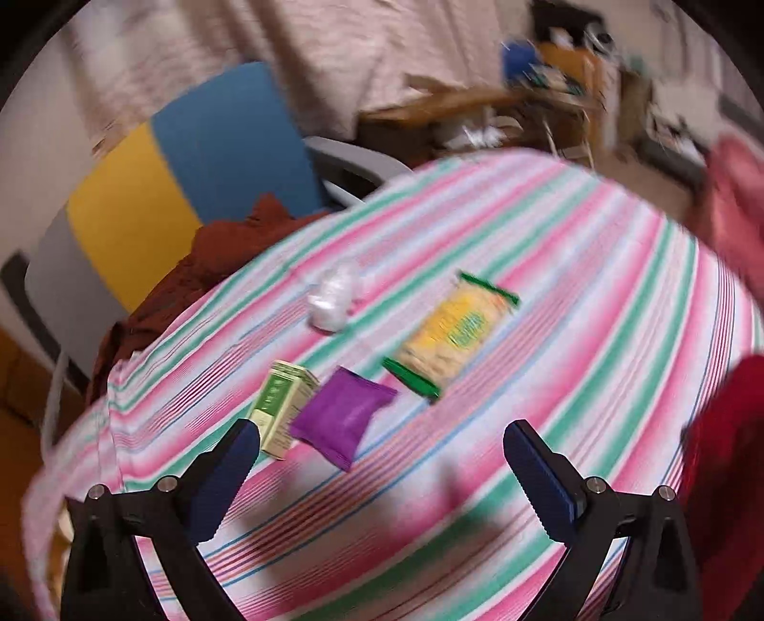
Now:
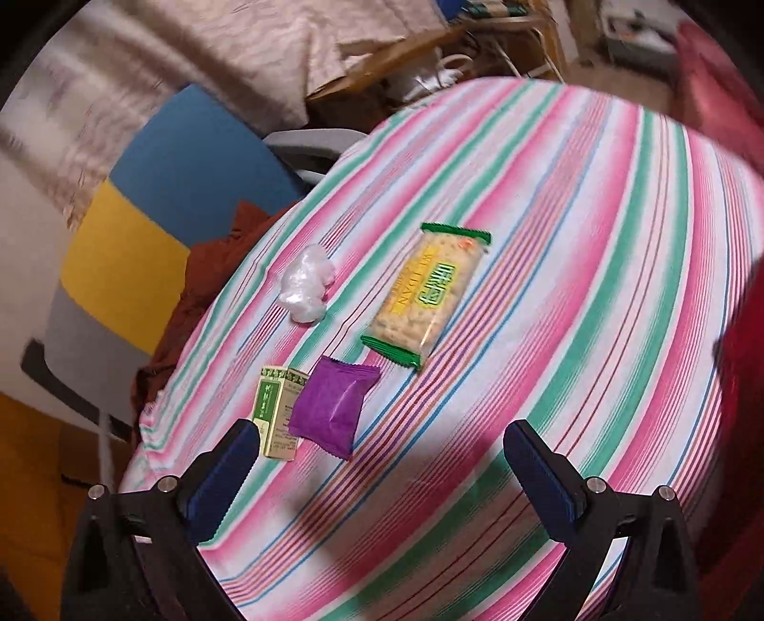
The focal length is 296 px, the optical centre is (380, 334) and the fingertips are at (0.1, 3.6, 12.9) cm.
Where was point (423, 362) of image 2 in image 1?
[440, 395]
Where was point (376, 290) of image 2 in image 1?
[403, 319]
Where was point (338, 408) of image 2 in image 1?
[352, 419]
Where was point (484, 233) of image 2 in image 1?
[513, 296]
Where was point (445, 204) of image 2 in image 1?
[481, 259]
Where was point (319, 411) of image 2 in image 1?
[331, 418]
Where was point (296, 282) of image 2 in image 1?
[330, 289]
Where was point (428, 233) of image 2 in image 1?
[464, 282]
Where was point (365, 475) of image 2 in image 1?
[361, 488]
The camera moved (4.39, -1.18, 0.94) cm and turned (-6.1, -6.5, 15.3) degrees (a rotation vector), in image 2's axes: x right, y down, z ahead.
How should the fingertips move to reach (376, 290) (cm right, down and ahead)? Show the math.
In image 1: (403, 319)
Lens distortion: small
Without the rotation = (403, 319) rotated by (6.1, 6.5, -15.3) degrees = (428, 277)
Parallax in x = 428 - 376 = 52 px
Pixels from centre = 428 - 380 = 48 px
Depth = (focal length * move right - pixels from centre * move ahead) / parallax = (296 * 4.39 - 48 * 0.94) / 52 = (1299.44 - 45.12) / 52 = 1254.32 / 52 = 24.1 cm
Right of the camera = (x - centre x) * depth / focal length = (376 - 380) * 24.1 / 296 = -0.3 cm
Down from the camera = (y - centre y) * depth / focal length = (290 - 334) * 24.1 / 296 = -3.6 cm
From the fingertips = (right, down, depth) - fingertips = (-0.3, -3.6, 24.1) - (0.1, 3.6, 12.9) = (-0.4, -7.2, 11.2) cm
Between the fingers? no
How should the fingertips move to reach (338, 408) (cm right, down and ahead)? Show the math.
In image 1: (352, 419)
Lens distortion: small
Without the rotation = (352, 419) rotated by (6.1, 6.5, -15.3) degrees = (404, 386)
Parallax in x = 404 - 338 = 66 px
Pixels from centre = 404 - 380 = 24 px
Depth = (focal length * move right - pixels from centre * move ahead) / parallax = (296 * 4.39 - 24 * 0.94) / 66 = (1299.44 - 22.56) / 66 = 1276.88 / 66 = 19.3 cm
Right of the camera = (x - centre x) * depth / focal length = (338 - 380) * 19.3 / 296 = -2.7 cm
Down from the camera = (y - centre y) * depth / focal length = (408 - 334) * 19.3 / 296 = 4.8 cm
From the fingertips = (right, down, depth) - fingertips = (-2.7, 4.8, 19.3) - (0.1, 3.6, 12.9) = (-2.8, 1.2, 6.4) cm
Between the fingers? no
